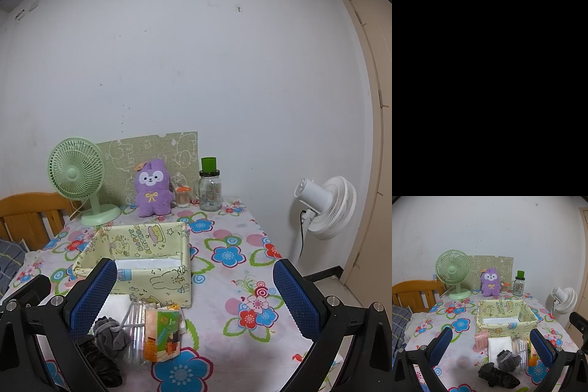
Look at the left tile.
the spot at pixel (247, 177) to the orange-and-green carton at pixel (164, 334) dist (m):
0.71
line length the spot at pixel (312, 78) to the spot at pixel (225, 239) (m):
0.86
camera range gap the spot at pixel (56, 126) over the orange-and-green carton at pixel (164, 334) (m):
0.46
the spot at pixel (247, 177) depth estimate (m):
0.79
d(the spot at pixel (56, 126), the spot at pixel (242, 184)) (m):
0.89
